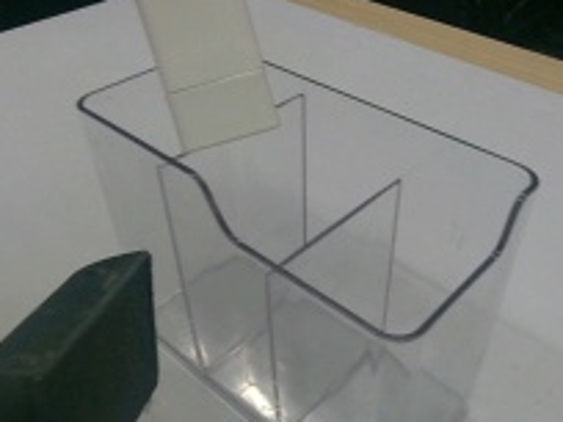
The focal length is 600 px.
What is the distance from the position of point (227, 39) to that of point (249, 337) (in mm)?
97

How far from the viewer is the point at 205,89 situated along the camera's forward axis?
0.108 metres

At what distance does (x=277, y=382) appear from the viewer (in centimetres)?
18.0

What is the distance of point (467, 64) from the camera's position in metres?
0.436

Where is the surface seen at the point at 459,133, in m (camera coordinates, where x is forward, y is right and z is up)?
(0.361, 0.108, 0.047)

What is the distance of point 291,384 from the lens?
6.89 inches

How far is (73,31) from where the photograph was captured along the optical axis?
50.2 centimetres

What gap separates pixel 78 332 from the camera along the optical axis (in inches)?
2.83

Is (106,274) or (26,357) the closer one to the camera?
(26,357)

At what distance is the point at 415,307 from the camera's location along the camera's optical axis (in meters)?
0.210

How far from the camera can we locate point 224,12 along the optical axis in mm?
109

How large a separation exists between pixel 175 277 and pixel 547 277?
16.8cm

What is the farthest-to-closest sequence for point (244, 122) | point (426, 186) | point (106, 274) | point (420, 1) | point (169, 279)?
point (420, 1), point (169, 279), point (426, 186), point (244, 122), point (106, 274)

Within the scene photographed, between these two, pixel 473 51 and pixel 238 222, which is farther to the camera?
pixel 473 51

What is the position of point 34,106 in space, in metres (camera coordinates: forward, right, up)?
(0.405, -0.160, 0.067)

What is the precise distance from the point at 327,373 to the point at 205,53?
0.088 meters

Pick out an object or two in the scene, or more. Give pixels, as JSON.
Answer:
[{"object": "clear organizer", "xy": [315, 293]}]

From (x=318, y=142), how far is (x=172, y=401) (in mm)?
109
